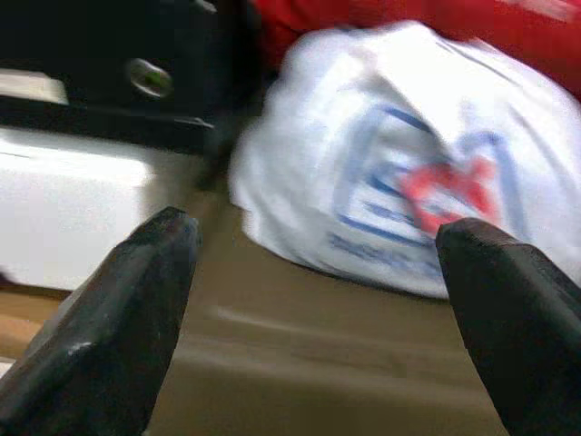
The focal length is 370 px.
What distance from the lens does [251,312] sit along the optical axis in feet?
0.848

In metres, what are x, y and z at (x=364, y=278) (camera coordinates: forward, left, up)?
(0.315, -0.065, -0.053)

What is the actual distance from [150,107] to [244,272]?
16.8 cm

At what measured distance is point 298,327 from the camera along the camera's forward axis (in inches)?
9.99

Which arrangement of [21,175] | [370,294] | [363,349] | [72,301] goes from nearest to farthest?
[72,301] < [363,349] < [370,294] < [21,175]

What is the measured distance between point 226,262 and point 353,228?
105 mm

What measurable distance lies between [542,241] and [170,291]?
31.3 centimetres

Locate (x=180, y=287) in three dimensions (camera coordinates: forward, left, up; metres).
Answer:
(0.084, 0.024, -0.016)

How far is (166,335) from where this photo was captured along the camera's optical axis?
0.076 m

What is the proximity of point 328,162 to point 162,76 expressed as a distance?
0.518 ft

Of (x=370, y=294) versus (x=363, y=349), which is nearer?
(x=363, y=349)

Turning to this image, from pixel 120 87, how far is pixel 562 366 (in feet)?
1.136

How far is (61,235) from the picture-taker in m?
0.389

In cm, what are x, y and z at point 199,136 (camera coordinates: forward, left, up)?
(34.1, 8.2, 7.3)

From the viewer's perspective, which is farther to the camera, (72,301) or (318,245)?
(318,245)

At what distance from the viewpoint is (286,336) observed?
24.7 cm

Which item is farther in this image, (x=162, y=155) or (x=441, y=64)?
(x=162, y=155)

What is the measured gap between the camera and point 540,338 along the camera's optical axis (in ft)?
0.203

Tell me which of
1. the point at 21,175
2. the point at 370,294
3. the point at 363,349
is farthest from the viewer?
the point at 21,175

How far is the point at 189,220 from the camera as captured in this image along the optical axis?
93 millimetres

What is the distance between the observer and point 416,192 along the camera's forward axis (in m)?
0.270

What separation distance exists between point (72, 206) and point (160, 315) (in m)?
0.354

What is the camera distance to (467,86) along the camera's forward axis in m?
0.271
